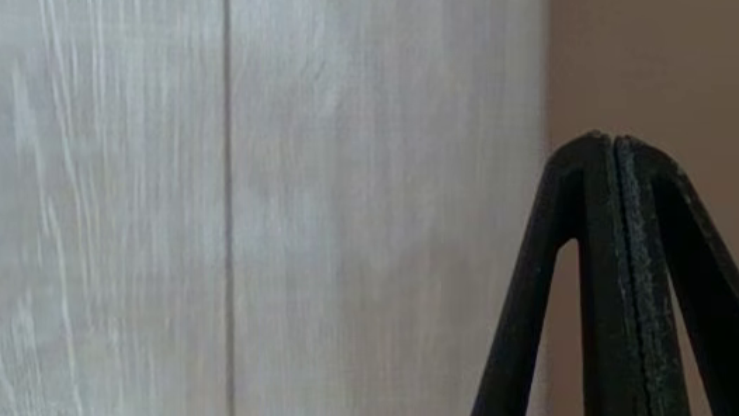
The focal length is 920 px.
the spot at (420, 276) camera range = 26.4 cm.
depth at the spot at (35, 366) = 25.0 cm.
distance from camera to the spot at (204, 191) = 24.6 cm.
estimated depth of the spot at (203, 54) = 23.7 cm.
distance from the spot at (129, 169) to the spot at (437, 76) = 8.2 cm.
